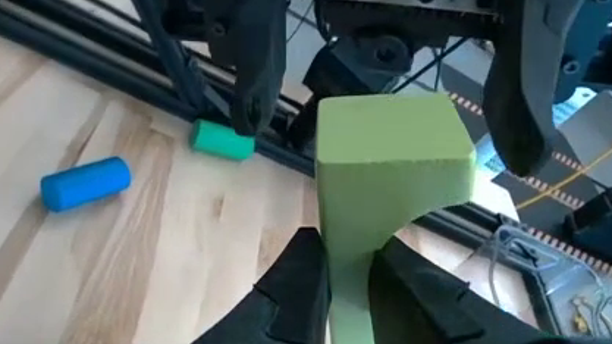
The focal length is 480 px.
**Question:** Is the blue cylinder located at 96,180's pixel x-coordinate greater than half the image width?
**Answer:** no

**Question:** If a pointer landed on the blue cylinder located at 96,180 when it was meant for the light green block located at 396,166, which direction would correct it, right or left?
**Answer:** right

